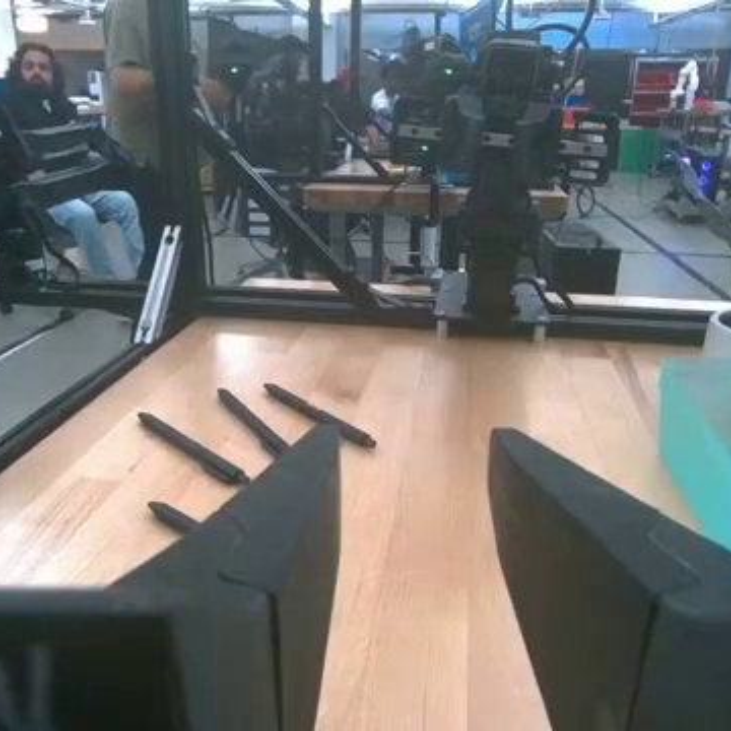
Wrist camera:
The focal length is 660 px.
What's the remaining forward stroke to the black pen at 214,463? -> Approximately 31 centimeters.
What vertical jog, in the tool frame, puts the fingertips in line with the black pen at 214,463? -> Move 17 centimeters down.
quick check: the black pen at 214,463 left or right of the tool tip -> Confirmed: left.
